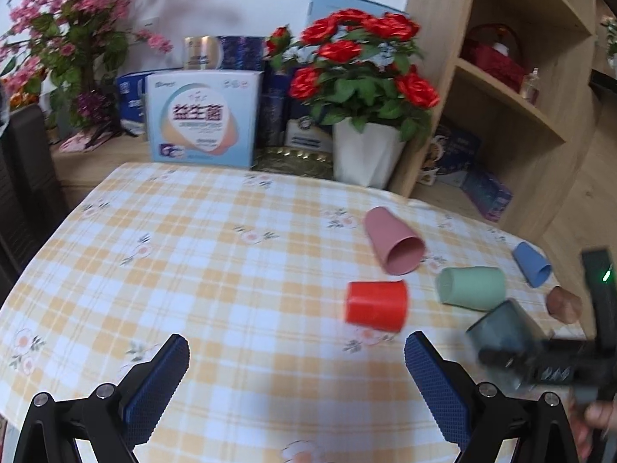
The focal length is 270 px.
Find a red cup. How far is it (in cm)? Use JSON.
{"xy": [377, 305], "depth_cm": 28.0}
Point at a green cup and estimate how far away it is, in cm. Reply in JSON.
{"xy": [469, 287], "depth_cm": 32.7}
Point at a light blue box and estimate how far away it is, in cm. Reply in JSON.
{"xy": [201, 115], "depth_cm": 52.7}
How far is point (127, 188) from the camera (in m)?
0.454
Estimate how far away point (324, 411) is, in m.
0.233
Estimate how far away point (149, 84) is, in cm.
46.0
